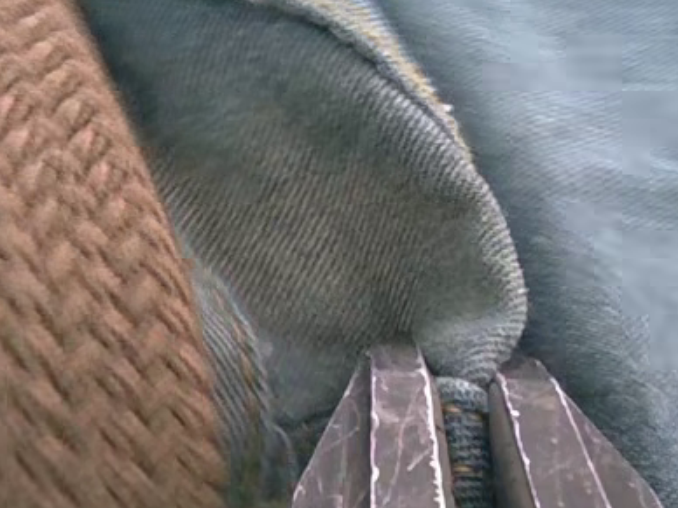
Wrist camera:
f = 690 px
### Which is nearest the camera out of the surface at x=418, y=177 and the surface at x=42, y=482?
A. the surface at x=42, y=482
B. the surface at x=418, y=177
A. the surface at x=42, y=482

### Say whether the surface at x=621, y=439 is located less than 41 millimetres from the camera that shot this.
A. No
B. Yes
A. No

### Calculate the distance from the surface at x=446, y=231 to the surface at x=434, y=302.
10 millimetres

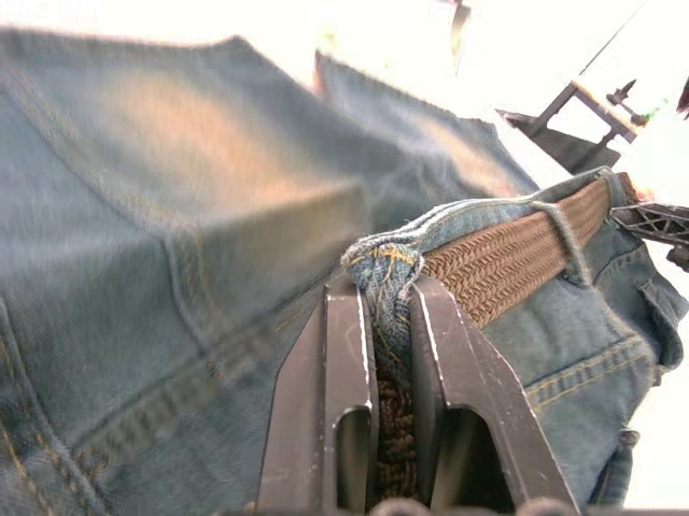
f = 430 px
### Which is nearest the camera out of the surface at x=287, y=294 and the surface at x=419, y=487?
A. the surface at x=287, y=294
B. the surface at x=419, y=487
B. the surface at x=419, y=487

### Say whether the surface at x=50, y=44 is located less than 200 millimetres from the camera that shot this.
A. Yes
B. No
B. No

### Calculate the distance from the surface at x=287, y=294 to the surface at x=118, y=291.
A. 44 millimetres
B. 115 millimetres
C. 27 millimetres
D. 71 millimetres
D. 71 millimetres

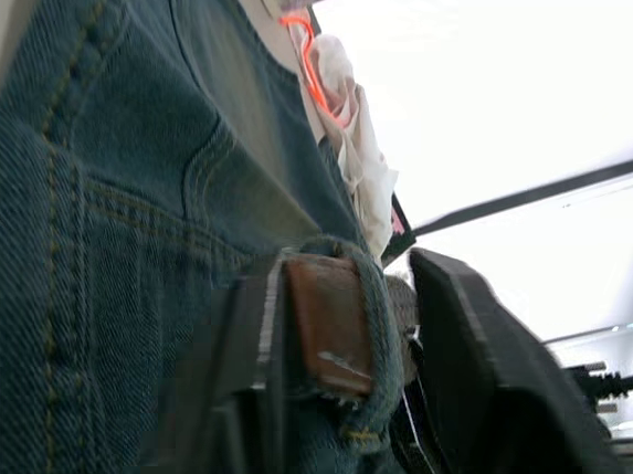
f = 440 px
### Which is nearest the camera out of the surface at x=296, y=229 and the surface at x=71, y=264?
A. the surface at x=296, y=229
B. the surface at x=71, y=264
B. the surface at x=71, y=264

### Say whether the surface at x=249, y=207 is located less than 490 millimetres from the camera that shot this.
A. Yes
B. No
A. Yes

### Calculate the distance from the surface at x=296, y=229 to the surface at x=446, y=59.
A. 417 millimetres
B. 820 millimetres
B. 820 millimetres

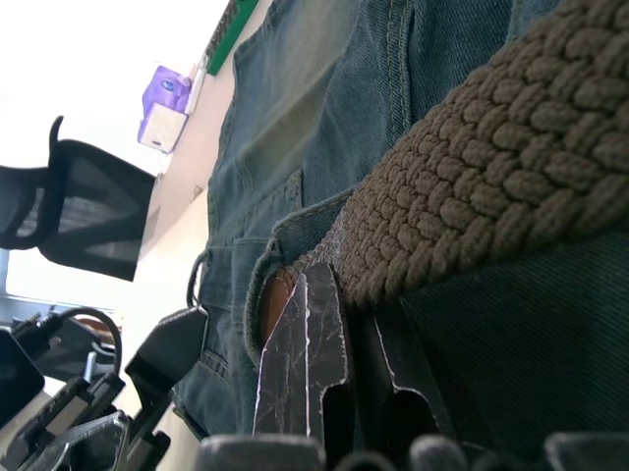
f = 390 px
### Which is nearest the camera out of the surface at x=222, y=141 and the surface at x=223, y=418?
A. the surface at x=222, y=141
B. the surface at x=223, y=418
B. the surface at x=223, y=418

### Say whether the surface at x=359, y=56 is located less than 260 millimetres from the camera that shot this.
A. Yes
B. No
A. Yes

### Calculate the distance from the surface at x=600, y=415 to the surface at x=423, y=35.
A. 63 millimetres
B. 133 millimetres
B. 133 millimetres

